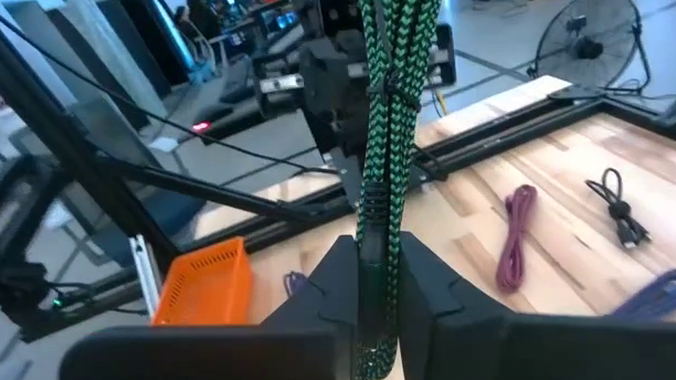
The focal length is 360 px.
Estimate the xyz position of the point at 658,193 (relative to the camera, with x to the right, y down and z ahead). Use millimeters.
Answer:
(371, 5, 412)

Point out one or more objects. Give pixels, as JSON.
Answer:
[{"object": "green braided cable", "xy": [386, 109]}]

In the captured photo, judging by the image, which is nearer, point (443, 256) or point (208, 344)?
point (208, 344)

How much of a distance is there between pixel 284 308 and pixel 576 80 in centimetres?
239.4

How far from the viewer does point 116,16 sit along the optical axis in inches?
183.43

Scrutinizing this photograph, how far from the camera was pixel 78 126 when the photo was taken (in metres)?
0.44

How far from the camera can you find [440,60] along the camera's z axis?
32.5cm

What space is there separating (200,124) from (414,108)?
40.20 inches

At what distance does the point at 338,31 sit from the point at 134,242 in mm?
418

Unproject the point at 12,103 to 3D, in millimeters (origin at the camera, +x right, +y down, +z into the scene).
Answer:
(-371, -99, 402)

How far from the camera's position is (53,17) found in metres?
3.87

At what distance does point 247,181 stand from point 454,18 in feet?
11.53

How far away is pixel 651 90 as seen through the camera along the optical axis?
2.02 m

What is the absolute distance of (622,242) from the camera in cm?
37.3

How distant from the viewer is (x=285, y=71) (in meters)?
0.34

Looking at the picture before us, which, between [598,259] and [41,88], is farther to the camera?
[41,88]

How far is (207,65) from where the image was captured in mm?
5022

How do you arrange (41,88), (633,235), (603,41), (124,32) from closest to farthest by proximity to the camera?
(633,235), (41,88), (603,41), (124,32)
